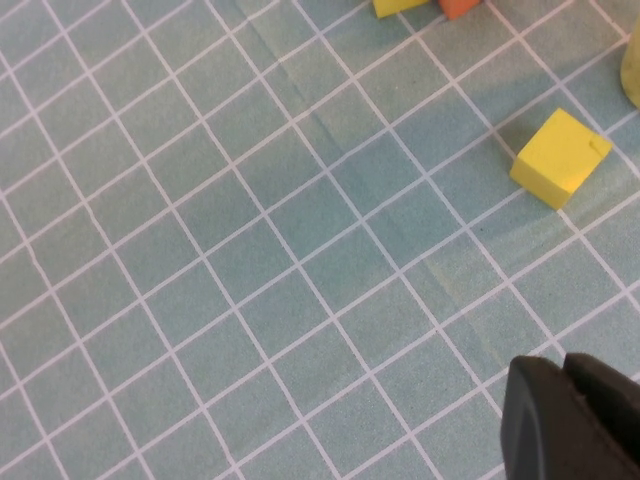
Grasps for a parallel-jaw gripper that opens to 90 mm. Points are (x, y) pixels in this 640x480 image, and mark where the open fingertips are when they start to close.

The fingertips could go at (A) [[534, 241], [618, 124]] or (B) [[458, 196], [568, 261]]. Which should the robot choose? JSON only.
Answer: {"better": "A", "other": "misses"}

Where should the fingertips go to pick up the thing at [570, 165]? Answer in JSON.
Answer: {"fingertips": [[513, 138], [597, 198]]}

